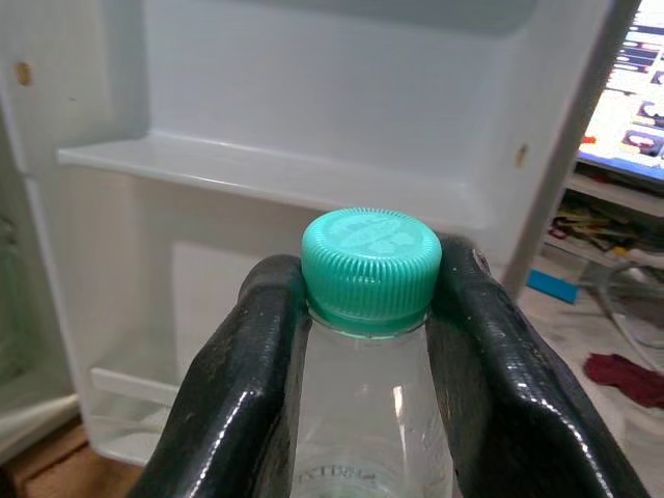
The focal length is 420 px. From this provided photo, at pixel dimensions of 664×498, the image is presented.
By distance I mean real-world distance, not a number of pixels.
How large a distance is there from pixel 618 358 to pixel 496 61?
47.93 inches

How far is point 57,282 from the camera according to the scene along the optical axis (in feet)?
1.151

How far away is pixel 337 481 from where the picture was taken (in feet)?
0.372

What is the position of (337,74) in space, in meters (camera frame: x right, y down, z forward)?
(0.006, -0.124, 0.298)

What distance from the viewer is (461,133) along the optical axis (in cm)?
29.8

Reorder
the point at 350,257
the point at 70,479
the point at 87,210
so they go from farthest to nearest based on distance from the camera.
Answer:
the point at 70,479 > the point at 87,210 > the point at 350,257

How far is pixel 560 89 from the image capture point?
0.716ft

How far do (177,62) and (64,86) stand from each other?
0.083 meters

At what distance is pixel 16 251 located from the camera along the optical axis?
0.466 meters

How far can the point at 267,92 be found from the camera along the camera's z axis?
1.032ft

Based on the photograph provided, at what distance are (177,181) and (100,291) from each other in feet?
0.587

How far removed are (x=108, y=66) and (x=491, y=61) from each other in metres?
0.283

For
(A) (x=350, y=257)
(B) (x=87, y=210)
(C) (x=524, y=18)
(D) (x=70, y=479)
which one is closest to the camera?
(A) (x=350, y=257)

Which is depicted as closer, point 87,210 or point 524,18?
point 524,18

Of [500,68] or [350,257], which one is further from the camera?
[500,68]

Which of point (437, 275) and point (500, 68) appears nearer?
point (437, 275)

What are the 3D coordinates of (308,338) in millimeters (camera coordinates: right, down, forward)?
(-4, 20, 90)

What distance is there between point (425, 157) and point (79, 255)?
0.304m

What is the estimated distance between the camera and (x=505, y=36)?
0.265m

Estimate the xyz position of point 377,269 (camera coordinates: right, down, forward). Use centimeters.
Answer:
(0.9, 0.4, 7.8)

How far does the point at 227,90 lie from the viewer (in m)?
0.320

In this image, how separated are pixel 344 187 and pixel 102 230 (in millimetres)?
229

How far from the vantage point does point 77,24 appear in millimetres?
301
